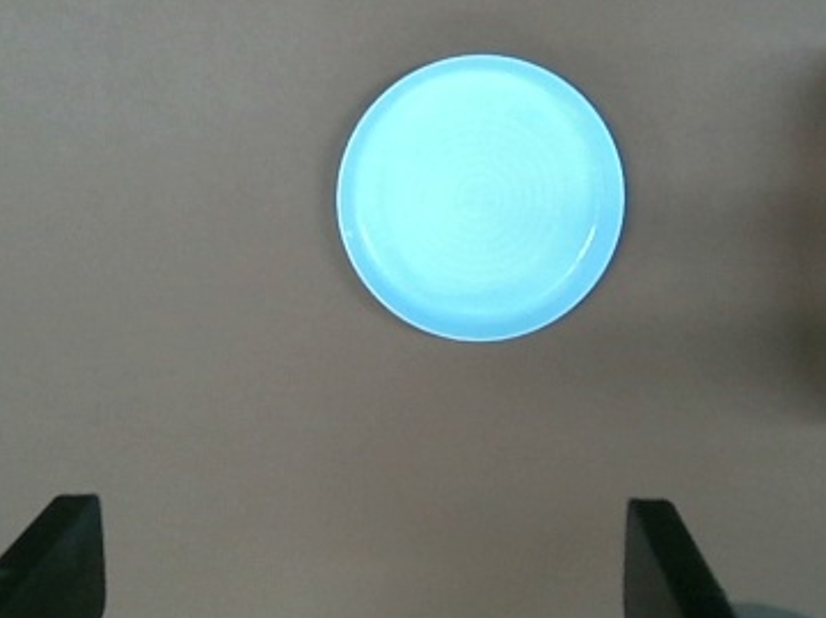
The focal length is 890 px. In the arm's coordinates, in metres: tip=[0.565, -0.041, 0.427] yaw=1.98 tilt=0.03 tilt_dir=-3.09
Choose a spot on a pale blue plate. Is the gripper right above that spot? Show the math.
Pale blue plate: at (481, 193)
Spot straight below the gripper: (399, 266)
Offset right in the picture ≈ 0.056 m
Offset up in the picture ≈ 0.048 m
Picture right, in the arm's axes = (cos(yaw), sin(yaw)) = (cos(1.98), sin(1.98)) = (-0.398, 0.917)
Picture up, in the arm's axes = (-sin(yaw), cos(yaw)) = (-0.917, -0.398)
Move = offset right * picture right + offset up * picture up = 0.056 * (-0.398, 0.917) + 0.048 * (-0.917, -0.398) = (-0.066, 0.032) m
Goal = tip + move = (0.565, -0.041) + (-0.066, 0.032) = (0.499, -0.009) m
Length of the move = sqrt((-0.066)^2 + 0.032^2) = 0.073 m
Lined up (within 0.02 m)? 0.073 >= 0.02, so no
